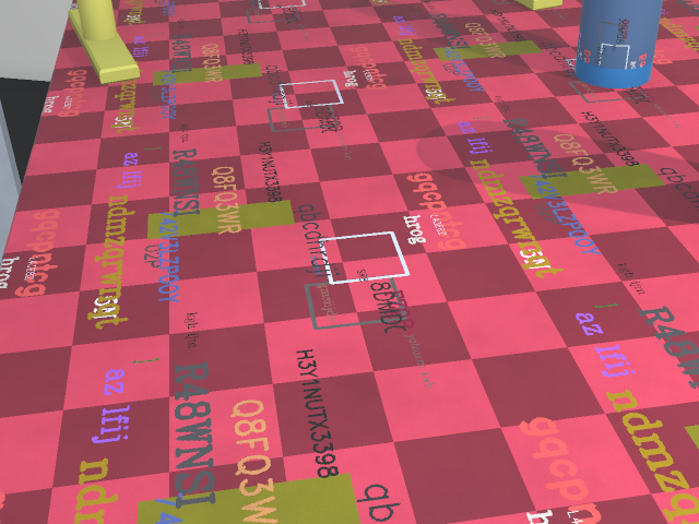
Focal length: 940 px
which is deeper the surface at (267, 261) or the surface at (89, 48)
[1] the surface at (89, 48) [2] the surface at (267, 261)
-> 1
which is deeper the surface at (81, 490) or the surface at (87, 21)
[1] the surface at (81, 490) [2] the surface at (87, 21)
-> 2
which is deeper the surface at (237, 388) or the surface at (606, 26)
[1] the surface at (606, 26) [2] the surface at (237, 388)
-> 1
